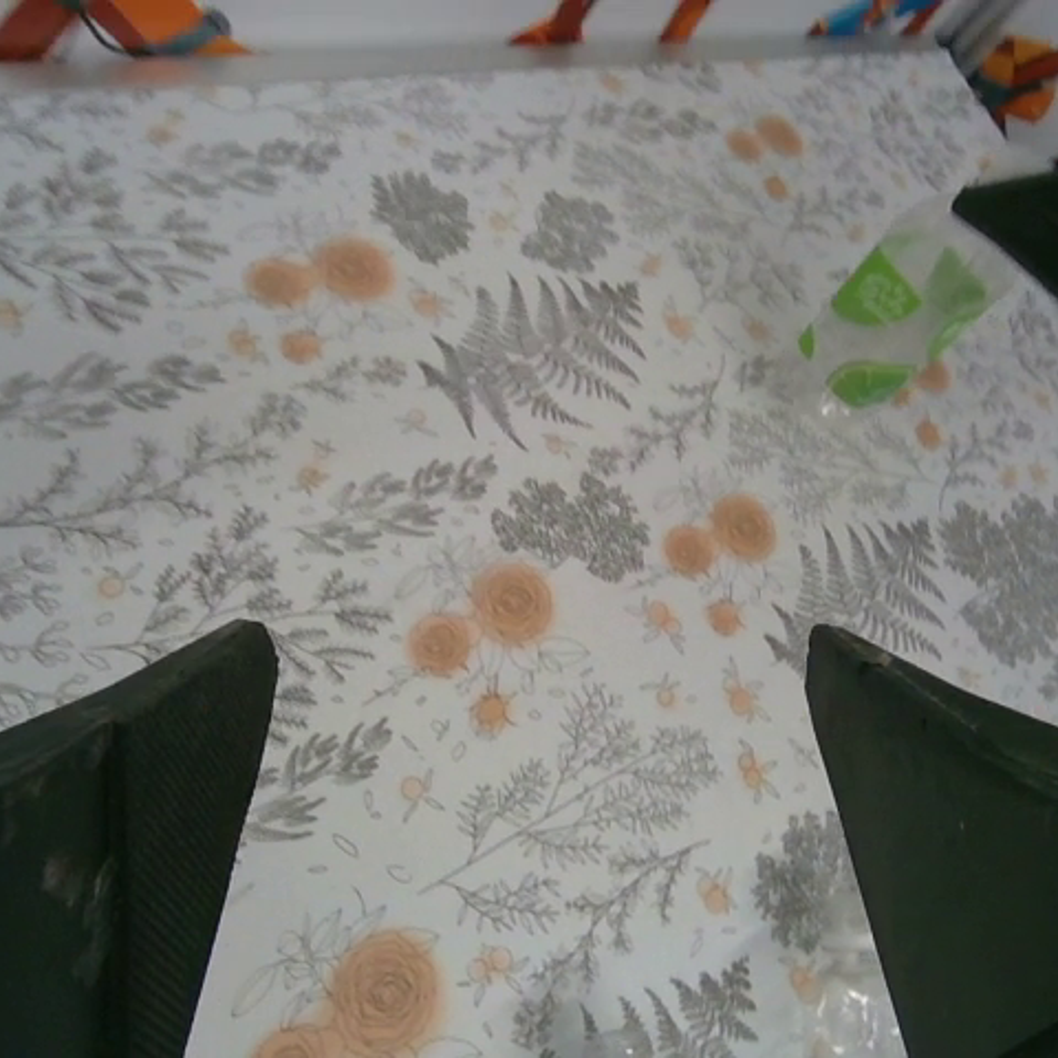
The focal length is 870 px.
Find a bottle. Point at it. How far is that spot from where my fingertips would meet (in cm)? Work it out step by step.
Where the fingertips would meet: pixel (536, 639), depth ~ 14.9 cm
Bottle: pixel (931, 276), depth ~ 42.1 cm
Forward = object depth - fingertip depth = 42.1 - 14.9 = 27.2 cm
Right of the fingertips ~ 19.6 cm
Down from the fingertips ~ -14.4 cm
Straight-line distance = sqrt(forward**2 + right**2 + down**2) = sqrt(27.2**2 + 19.6**2 + (-14.4)**2) = 36.5 cm
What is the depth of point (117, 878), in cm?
9.7
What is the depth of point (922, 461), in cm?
55.1
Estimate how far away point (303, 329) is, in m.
0.428
